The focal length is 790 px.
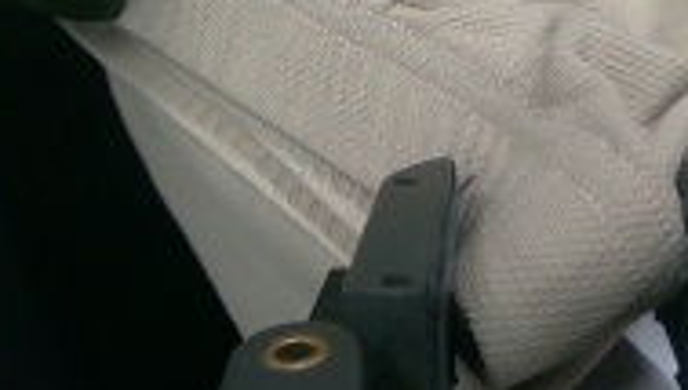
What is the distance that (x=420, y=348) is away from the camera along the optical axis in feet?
0.237

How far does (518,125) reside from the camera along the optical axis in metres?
0.099

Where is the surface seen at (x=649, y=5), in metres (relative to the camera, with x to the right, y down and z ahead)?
(0.055, -0.034, 0.135)

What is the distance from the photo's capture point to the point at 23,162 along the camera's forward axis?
30.0cm

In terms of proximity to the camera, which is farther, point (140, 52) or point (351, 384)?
point (140, 52)

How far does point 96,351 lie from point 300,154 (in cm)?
17.6

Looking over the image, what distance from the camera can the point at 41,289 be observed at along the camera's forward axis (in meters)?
0.276

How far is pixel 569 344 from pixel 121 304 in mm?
217

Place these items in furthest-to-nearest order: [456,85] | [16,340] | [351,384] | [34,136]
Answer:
[34,136] > [16,340] > [456,85] > [351,384]

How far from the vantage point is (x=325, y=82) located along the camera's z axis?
0.390 ft

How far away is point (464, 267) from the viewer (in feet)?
0.305

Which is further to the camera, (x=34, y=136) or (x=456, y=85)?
(x=34, y=136)

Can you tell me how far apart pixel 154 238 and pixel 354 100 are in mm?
196

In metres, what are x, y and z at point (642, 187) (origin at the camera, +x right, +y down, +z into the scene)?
(0.034, -0.001, 0.087)

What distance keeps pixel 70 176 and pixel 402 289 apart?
248mm

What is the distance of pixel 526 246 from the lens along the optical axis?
0.296ft

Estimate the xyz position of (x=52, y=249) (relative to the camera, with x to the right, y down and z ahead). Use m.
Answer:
(-0.093, 0.018, 0.284)

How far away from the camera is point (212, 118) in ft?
0.430

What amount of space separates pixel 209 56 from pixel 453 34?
3.9 cm

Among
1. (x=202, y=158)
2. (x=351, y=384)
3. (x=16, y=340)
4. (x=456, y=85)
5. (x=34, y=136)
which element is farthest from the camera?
(x=34, y=136)

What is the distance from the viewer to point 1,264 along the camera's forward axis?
0.915ft

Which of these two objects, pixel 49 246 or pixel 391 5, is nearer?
pixel 391 5

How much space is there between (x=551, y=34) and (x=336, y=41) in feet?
0.104
